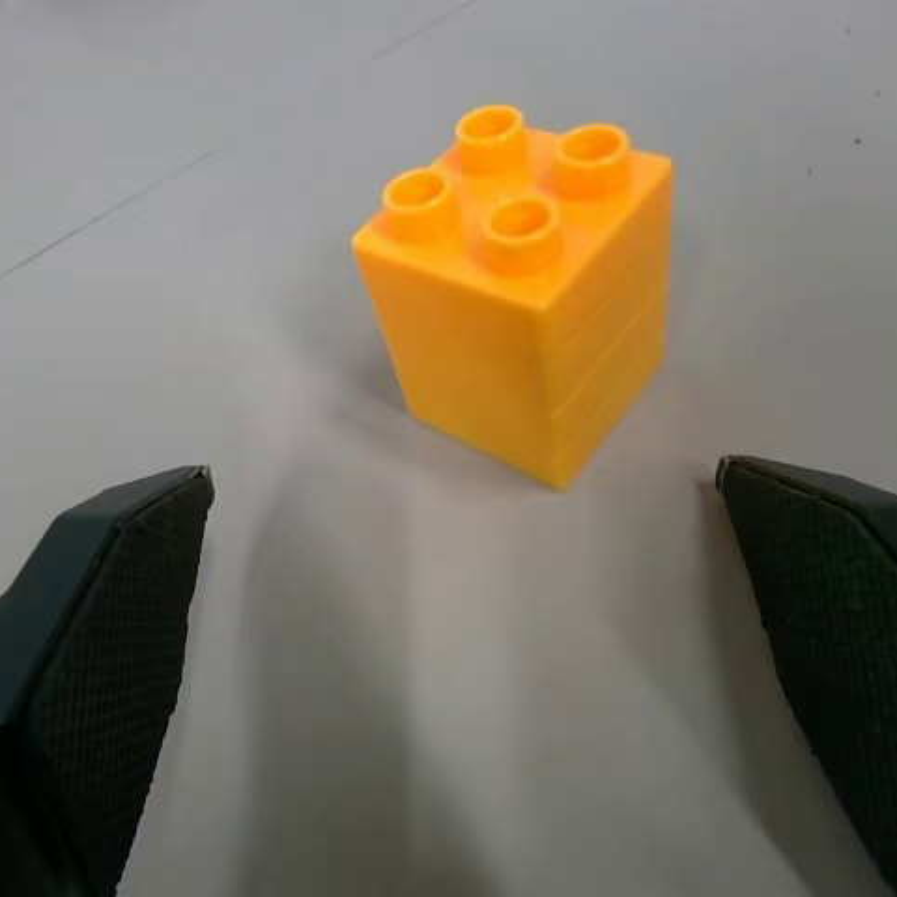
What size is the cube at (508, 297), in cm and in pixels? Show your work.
Actual size: about 4.7 cm
Opposite edges: (428, 423), (618, 127)
Size in the image = sqrt((618 - 428)^2 + (423 - 127)^2) = 352 px
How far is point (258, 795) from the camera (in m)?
0.090
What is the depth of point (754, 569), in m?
0.088
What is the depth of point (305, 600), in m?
0.104
